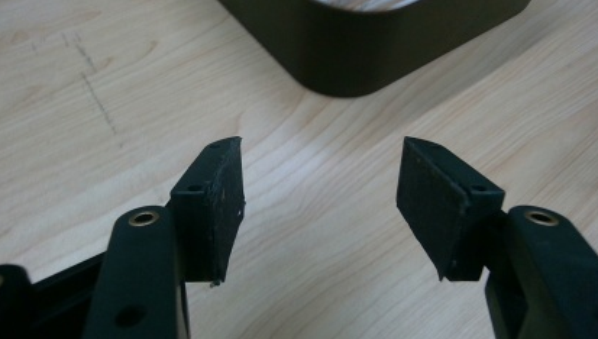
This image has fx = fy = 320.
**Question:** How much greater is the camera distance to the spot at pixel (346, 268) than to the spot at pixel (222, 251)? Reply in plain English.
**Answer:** It's 0.072 m farther away.

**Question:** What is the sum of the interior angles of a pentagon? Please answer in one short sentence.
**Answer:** The interior angles of a pentagon add up to 540 degrees.

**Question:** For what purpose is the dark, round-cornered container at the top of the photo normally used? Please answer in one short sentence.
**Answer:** It is normally used for holding or storing items.

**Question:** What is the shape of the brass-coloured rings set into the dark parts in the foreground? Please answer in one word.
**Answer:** Circular

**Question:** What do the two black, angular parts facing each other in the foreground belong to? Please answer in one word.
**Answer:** Gripper

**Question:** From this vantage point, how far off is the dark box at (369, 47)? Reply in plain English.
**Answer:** It's 0.176 m away.

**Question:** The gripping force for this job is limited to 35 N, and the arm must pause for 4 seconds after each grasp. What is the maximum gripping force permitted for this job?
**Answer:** 35 N

